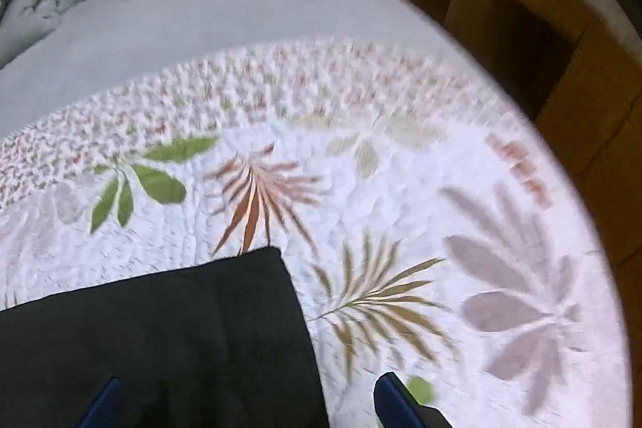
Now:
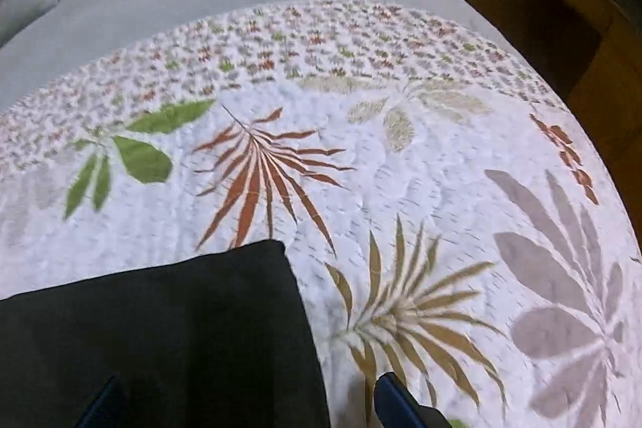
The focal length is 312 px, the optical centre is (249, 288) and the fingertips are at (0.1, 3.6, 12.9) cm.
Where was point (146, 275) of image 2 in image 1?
[171, 276]
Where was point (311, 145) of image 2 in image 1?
[297, 175]
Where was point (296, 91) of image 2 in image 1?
[284, 130]
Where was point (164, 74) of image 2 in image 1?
[172, 109]
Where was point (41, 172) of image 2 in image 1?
[63, 191]
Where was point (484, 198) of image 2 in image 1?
[435, 211]
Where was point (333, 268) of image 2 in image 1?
[317, 267]
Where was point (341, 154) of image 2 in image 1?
[320, 182]
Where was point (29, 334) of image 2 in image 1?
[47, 336]
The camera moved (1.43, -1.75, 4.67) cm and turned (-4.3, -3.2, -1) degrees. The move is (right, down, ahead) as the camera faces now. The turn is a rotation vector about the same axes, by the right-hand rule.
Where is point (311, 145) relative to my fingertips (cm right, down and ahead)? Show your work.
Match in image 1: (297, 175)
Lens distortion: too large to triangulate
Depth by eye ≈ 16.8 cm
Right of the camera ≈ 3.7 cm
Down from the camera ≈ -8.5 cm
From the fingertips = (right, down, depth) - fingertips = (3.7, -8.5, 16.8) - (0.1, 3.6, 12.9) = (3.6, -12.1, 3.9) cm
Between the fingers? no
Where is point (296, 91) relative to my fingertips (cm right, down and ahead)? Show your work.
Match in image 1: (284, 130)
Lens distortion: too large to triangulate
Depth by eye ≈ 18.4 cm
Right of the camera ≈ 3.3 cm
Down from the camera ≈ -13.8 cm
From the fingertips = (right, down, depth) - fingertips = (3.3, -13.8, 18.4) - (0.1, 3.6, 12.9) = (3.2, -17.4, 5.5) cm
Between the fingers? no
